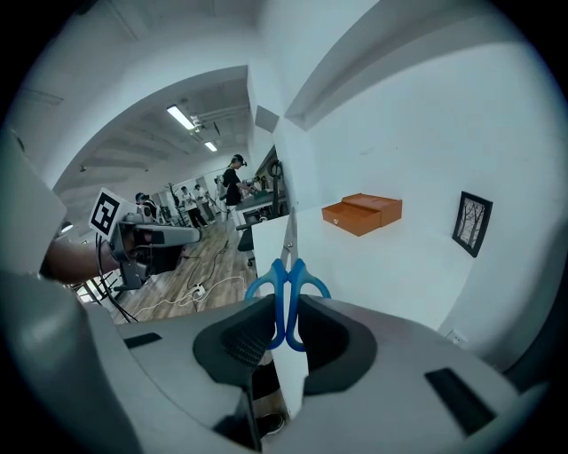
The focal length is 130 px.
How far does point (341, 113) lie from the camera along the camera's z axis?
58.3 cm

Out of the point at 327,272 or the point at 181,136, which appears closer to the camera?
the point at 327,272

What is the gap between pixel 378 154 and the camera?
49.3cm

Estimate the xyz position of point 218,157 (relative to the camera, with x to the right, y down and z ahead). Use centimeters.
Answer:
(-265.1, -285.5, 462.7)

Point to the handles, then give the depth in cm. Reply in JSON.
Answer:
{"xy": [280, 297], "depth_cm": 11.1}

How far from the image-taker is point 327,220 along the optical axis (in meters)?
0.621

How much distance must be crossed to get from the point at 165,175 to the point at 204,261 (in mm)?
4972

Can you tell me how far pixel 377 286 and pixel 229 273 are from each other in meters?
1.936

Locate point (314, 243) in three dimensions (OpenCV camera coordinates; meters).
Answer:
(0.104, 0.051, 0.473)

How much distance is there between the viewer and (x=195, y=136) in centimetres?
342.7

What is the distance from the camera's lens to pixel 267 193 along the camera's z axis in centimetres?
252.1

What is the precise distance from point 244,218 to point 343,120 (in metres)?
1.577

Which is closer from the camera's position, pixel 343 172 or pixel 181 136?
pixel 343 172

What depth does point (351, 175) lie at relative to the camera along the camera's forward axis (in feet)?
2.351

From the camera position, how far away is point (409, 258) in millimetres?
280

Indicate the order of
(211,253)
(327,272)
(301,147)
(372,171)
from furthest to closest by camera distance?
(211,253)
(301,147)
(372,171)
(327,272)

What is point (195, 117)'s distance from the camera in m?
2.306

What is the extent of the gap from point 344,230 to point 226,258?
7.334 ft
